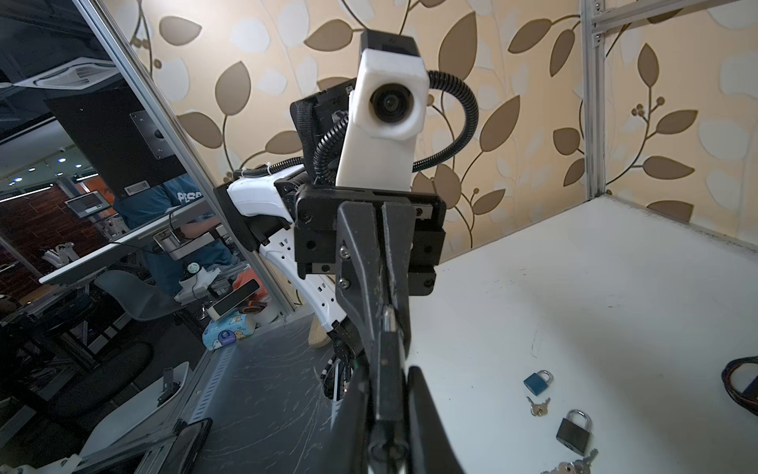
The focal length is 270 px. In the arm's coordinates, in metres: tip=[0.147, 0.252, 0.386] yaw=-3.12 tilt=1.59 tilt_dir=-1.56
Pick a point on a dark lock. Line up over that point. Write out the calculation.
Dark lock: pixel (385, 394)
Going straight down, the gripper lands at: (386, 381)
Gap right in the image ≈ 0.005 m
Gap up in the image ≈ -0.014 m
Image right, in the arm's axes = (cos(yaw), sin(yaw)) = (cos(-3.12), sin(-3.12)) = (-1.000, -0.022)
Image up, in the arm's axes = (-sin(yaw), cos(yaw)) = (0.022, -1.000)
Move = gap right * image right + gap up * image up = 0.005 * (-1.000, -0.022) + (-0.014) * (0.022, -1.000) = (-0.005, 0.014) m
New position = tip + move = (0.147, 0.252) + (-0.005, 0.014) = (0.142, 0.266) m
Length of the move = sqrt((-0.005)^2 + 0.014^2) = 0.015 m
Lined up already (within 0.02 m)? 0.015 < 0.02, so yes
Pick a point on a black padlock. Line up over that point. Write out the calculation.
Black padlock: pixel (575, 431)
Going straight down, the gripper lands at: (386, 381)
Gap right in the image ≈ 0.146 m
Gap up in the image ≈ 0.148 m (measured parallel to the ground, though from here the point appears below the landing spot)
Image right, in the arm's axes = (cos(yaw), sin(yaw)) = (cos(-3.12), sin(-3.12)) = (-1.000, -0.022)
Image up, in the arm's axes = (-sin(yaw), cos(yaw)) = (0.022, -1.000)
Move = gap right * image right + gap up * image up = 0.146 * (-1.000, -0.022) + 0.148 * (0.022, -1.000) = (-0.143, -0.151) m
New position = tip + move = (0.147, 0.252) + (-0.143, -0.151) = (0.004, 0.101) m
Length of the move = sqrt((-0.143)^2 + (-0.151)^2) = 0.208 m
Lined up already (within 0.02 m)? 0.208 >= 0.02, so no
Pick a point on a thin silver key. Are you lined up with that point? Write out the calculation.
Thin silver key: pixel (387, 320)
Going straight down, the gripper lands at: (386, 381)
Gap right in the image ≈ 0.004 m
Gap up in the image ≈ 0.016 m
Image right, in the arm's axes = (cos(yaw), sin(yaw)) = (cos(-3.12), sin(-3.12)) = (-1.000, -0.022)
Image up, in the arm's axes = (-sin(yaw), cos(yaw)) = (0.022, -1.000)
Move = gap right * image right + gap up * image up = 0.004 * (-1.000, -0.022) + 0.016 * (0.022, -1.000) = (-0.004, -0.016) m
New position = tip + move = (0.147, 0.252) + (-0.004, -0.016) = (0.143, 0.236) m
Length of the move = sqrt((-0.004)^2 + (-0.016)^2) = 0.016 m
Lined up (within 0.02 m)? 0.016 < 0.02, so yes
